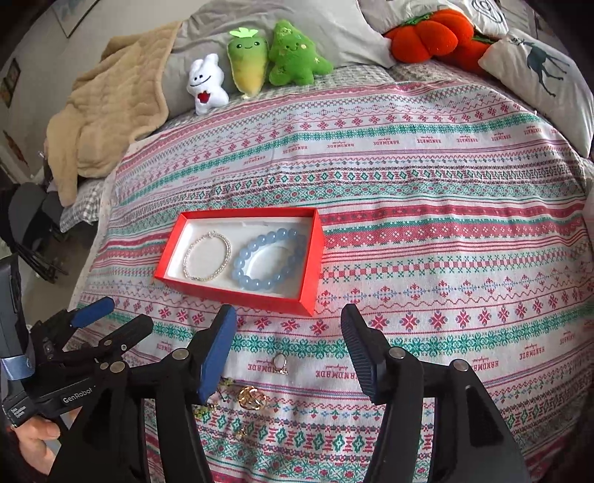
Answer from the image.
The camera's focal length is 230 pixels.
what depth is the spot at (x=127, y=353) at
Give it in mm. Approximately 250 millimeters
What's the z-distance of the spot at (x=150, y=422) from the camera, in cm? Approximately 18.4 centimeters
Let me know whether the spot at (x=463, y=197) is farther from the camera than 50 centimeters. Nope
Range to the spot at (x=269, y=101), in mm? Approximately 395 millimeters
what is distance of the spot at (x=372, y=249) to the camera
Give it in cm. Approximately 23.5 centimeters
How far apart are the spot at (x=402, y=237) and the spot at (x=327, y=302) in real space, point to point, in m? Approximately 0.107 meters
